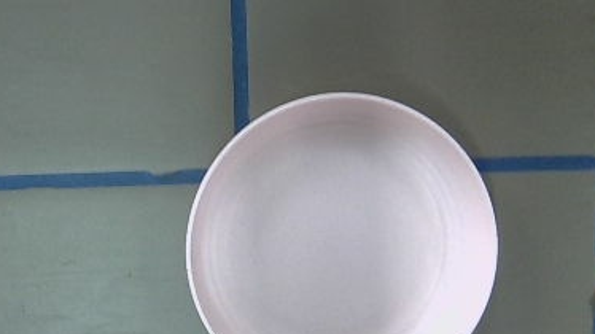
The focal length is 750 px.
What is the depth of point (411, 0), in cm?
48.0
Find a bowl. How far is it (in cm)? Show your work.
Position in the image: (344, 233)
Opposite edges: (186, 248), (497, 248)
Apparent size = 497 - 186 = 311 px
True size ≈ 19.7 cm
Depth = focal length × true size / apparent size = 750 × 19.7 / 311 = 47.5 cm
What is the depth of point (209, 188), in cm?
46.9
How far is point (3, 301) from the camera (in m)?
0.50
